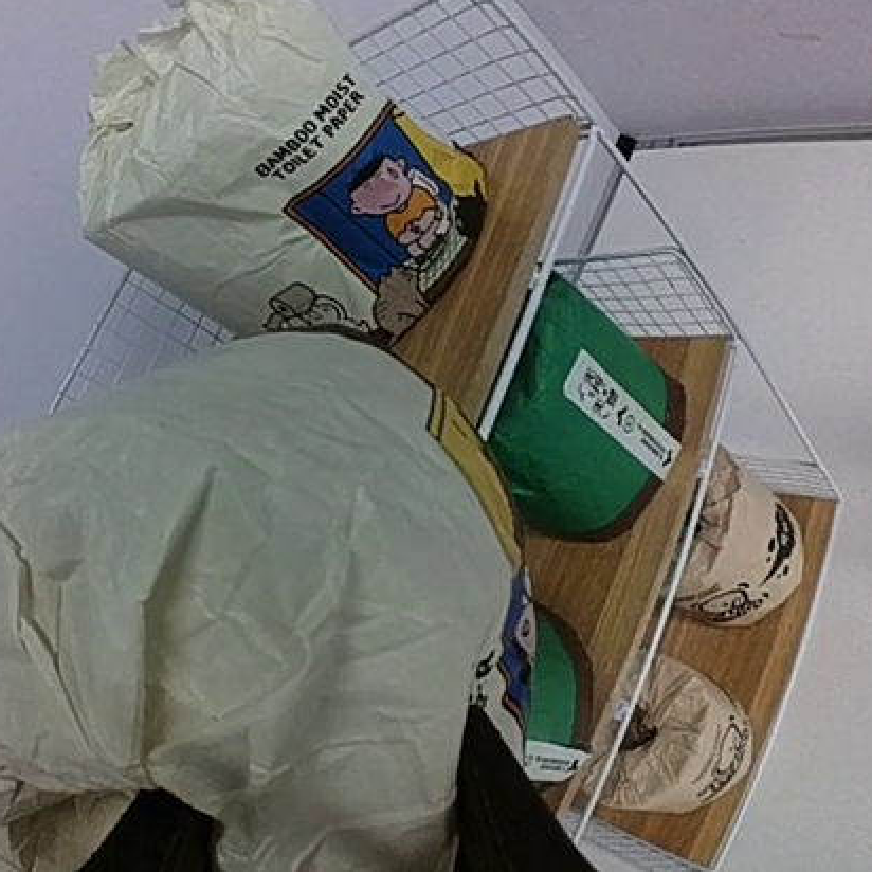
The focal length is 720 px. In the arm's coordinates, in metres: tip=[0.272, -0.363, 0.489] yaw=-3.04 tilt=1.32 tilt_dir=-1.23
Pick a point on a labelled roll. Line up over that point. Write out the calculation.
Labelled roll: pixel (743, 572)
Going straight down, the gripper lands at: (337, 743)
Error right in the image ≈ 0.005 m
Error up in the image ≈ 0.165 m
Image right, in the arm's axes = (cos(yaw), sin(yaw)) = (cos(-3.04), sin(-3.04)) = (-0.995, -0.101)
Image up, in the arm's axes = (-sin(yaw), cos(yaw)) = (0.101, -0.995)
Move = error right × image right + error up × image up = 0.005 × (-0.995, -0.101) + 0.165 × (0.101, -0.995) = (0.012, -0.165) m
Target = tip + move = (0.272, -0.363) + (0.012, -0.165) = (0.284, -0.528) m
Distance to move = √(0.012² + (-0.165)²) = 0.165 m
Lined up before moving (within 0.02 m)? 0.165 ≥ 0.02, so no
